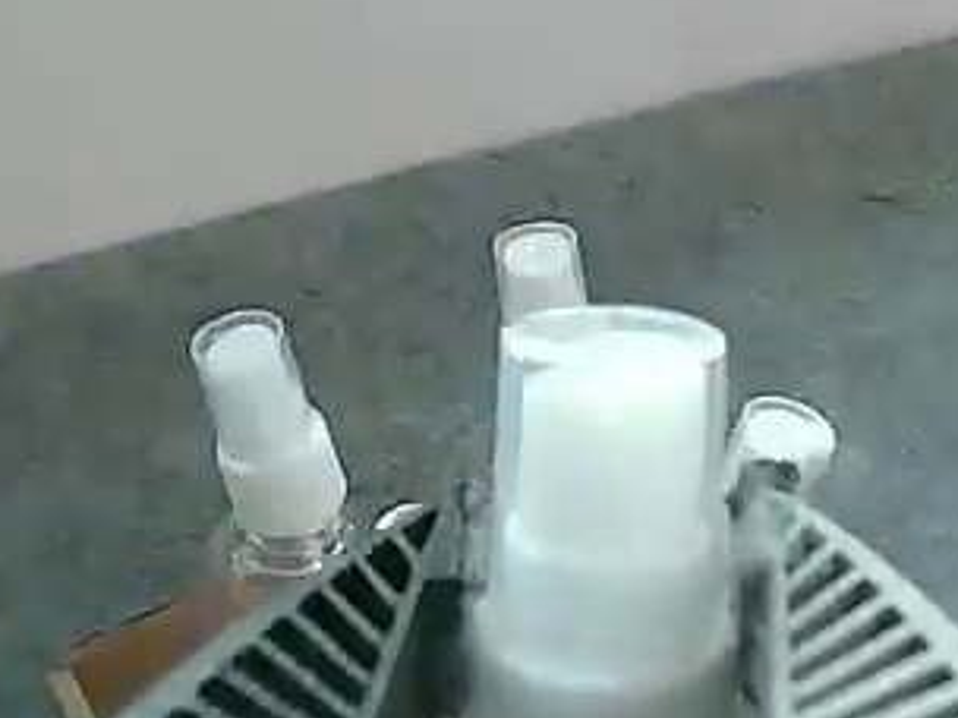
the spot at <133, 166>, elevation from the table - 30 millimeters
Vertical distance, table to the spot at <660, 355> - 250 millimeters
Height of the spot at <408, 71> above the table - 43 millimeters
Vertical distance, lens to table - 322 millimeters
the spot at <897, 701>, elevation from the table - 242 millimeters
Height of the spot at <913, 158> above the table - 0 millimeters
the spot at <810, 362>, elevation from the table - 0 millimeters
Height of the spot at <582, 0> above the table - 57 millimeters
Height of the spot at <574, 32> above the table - 44 millimeters
